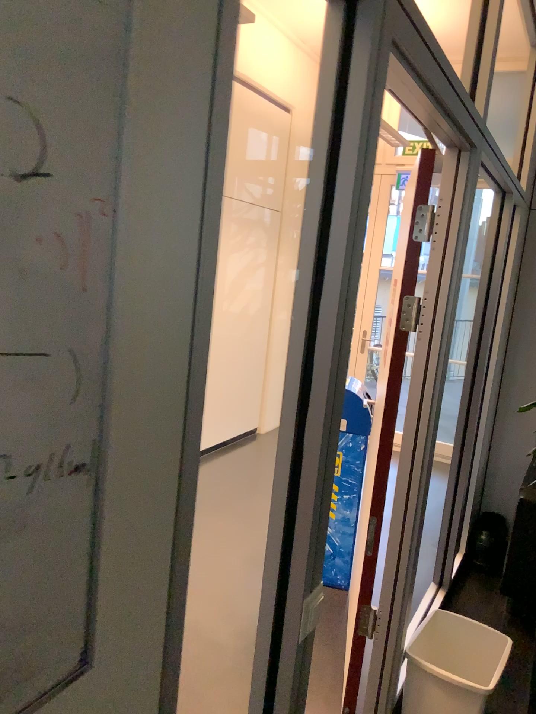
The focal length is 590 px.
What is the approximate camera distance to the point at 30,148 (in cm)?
40

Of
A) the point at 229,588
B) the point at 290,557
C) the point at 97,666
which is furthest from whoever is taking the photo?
the point at 229,588

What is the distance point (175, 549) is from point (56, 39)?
529mm

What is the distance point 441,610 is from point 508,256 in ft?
5.54

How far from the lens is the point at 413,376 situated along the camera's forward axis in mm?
2004

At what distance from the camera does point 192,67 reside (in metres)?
0.57

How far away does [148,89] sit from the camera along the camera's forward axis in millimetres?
504

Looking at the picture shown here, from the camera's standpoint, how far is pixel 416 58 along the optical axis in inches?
49.0

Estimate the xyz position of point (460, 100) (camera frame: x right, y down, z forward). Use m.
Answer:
(0.54, -0.69, 1.65)

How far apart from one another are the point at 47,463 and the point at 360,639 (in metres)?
2.03

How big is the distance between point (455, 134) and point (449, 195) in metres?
0.25

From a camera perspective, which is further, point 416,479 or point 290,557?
point 416,479

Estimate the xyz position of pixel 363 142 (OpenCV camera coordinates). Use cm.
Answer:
(16, -35, 100)

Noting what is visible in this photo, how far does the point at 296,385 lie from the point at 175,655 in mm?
495

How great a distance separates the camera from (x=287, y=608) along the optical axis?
1.14 meters

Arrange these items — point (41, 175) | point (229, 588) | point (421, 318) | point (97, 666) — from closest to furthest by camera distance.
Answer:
point (41, 175) → point (97, 666) → point (421, 318) → point (229, 588)

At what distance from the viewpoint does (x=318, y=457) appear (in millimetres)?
1090

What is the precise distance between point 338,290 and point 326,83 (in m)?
0.36

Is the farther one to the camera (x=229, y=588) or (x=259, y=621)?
(x=229, y=588)

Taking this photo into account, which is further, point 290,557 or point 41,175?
point 290,557

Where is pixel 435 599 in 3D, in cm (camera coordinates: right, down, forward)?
(78, 116, 275)

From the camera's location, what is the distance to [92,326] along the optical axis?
19.0 inches

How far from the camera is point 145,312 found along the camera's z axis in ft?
1.86
